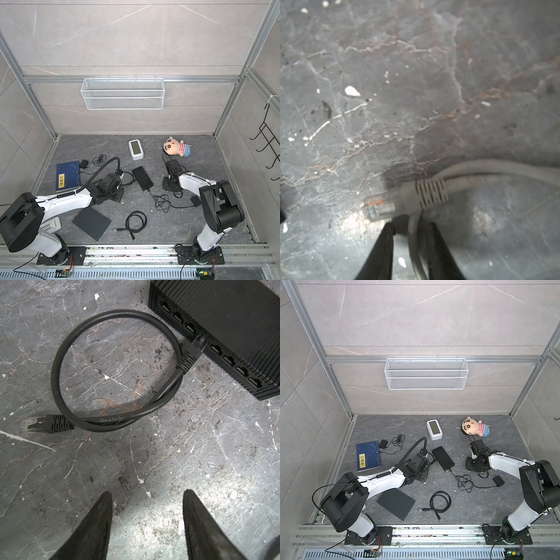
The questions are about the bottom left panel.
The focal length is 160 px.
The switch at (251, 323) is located 0.154 m from the end effector's fingertips.
